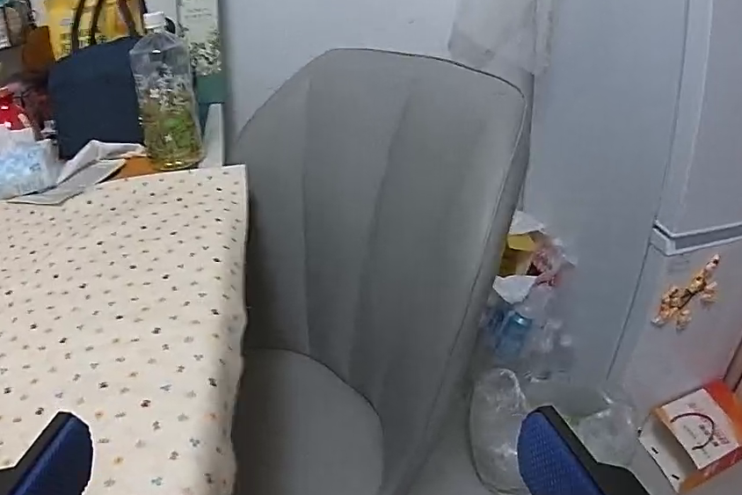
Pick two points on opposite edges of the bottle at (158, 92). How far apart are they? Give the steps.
Real span ≈ 8.1 cm
Endpoints: (137, 96), (193, 86)
Apparent span = √((193 - 137)² + (96 - 86)²) = 57 px
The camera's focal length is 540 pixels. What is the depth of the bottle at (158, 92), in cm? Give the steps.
Depth = focal length · real span / apparent span = 540 · 8.1 / 57 = 76.7 cm
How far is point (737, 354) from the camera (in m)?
1.032
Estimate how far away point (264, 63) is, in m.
1.130
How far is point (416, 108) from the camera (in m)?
0.638
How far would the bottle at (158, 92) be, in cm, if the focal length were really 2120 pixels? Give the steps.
Depth = focal length · real span / apparent span = 2120 · 8.1 / 57 = 301.3 cm
